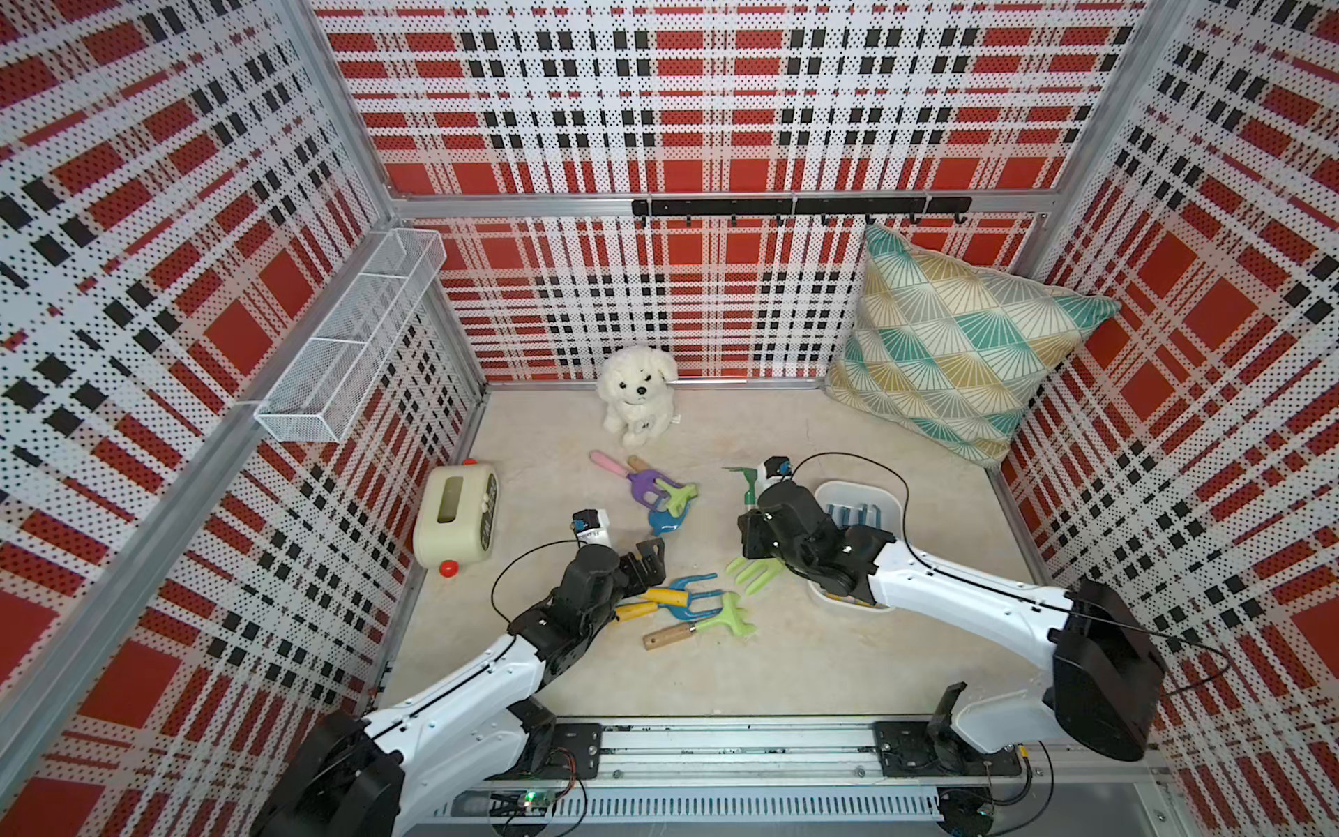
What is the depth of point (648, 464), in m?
1.085
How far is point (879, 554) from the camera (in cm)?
57.3
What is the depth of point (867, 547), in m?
0.589
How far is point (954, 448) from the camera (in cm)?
106.6
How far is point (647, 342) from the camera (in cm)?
121.7
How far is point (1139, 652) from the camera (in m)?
0.443
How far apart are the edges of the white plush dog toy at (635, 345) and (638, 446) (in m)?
0.224
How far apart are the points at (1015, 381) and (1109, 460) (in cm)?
18.9
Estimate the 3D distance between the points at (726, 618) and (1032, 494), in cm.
67.6
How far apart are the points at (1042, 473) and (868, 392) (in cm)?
36.3
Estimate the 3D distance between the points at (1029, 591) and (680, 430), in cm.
78.3
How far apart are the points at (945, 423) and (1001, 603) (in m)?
0.608
